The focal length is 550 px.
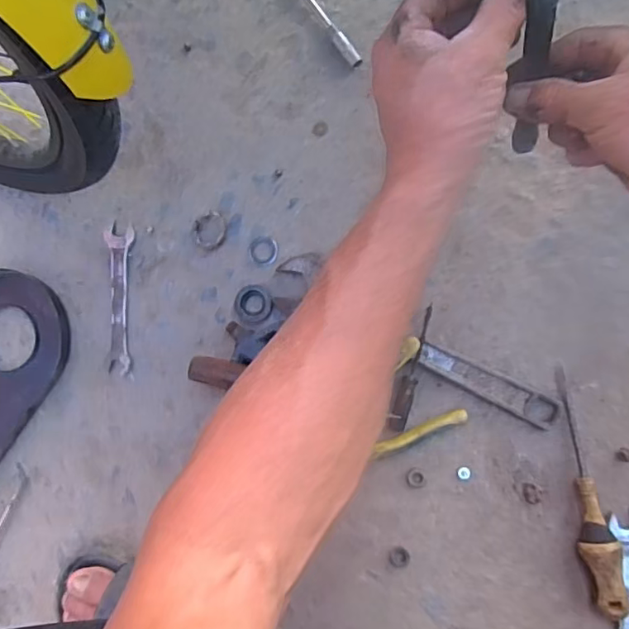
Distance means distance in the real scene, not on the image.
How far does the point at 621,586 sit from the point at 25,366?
2.004ft

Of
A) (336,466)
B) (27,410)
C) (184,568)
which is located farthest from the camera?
(27,410)

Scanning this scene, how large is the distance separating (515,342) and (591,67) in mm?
258

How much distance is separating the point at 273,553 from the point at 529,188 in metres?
0.427

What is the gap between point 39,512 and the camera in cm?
56.0

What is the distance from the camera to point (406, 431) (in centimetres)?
52.7

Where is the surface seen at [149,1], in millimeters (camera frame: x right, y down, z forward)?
(-179, -338, 586)

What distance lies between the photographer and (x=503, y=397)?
0.520 metres

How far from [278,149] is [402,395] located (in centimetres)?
27.6

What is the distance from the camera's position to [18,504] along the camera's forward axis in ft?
1.844

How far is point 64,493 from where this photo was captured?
560 mm

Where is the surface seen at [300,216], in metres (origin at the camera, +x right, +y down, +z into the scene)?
(-0.015, -0.099, 0.558)

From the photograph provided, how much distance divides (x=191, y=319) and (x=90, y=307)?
4.46 inches

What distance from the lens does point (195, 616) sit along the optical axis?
230 millimetres

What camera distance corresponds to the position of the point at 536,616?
20.39 inches

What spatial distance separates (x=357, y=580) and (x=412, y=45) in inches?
18.21

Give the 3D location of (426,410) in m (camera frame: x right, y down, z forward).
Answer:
(0.108, 0.093, 0.534)

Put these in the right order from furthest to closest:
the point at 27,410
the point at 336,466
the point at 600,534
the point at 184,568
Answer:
the point at 27,410 > the point at 600,534 > the point at 336,466 > the point at 184,568

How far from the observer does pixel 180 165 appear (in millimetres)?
569

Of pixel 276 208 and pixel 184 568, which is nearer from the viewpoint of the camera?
pixel 184 568

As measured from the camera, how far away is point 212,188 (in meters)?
0.565

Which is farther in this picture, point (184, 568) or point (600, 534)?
point (600, 534)

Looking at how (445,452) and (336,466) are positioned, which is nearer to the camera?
(336,466)
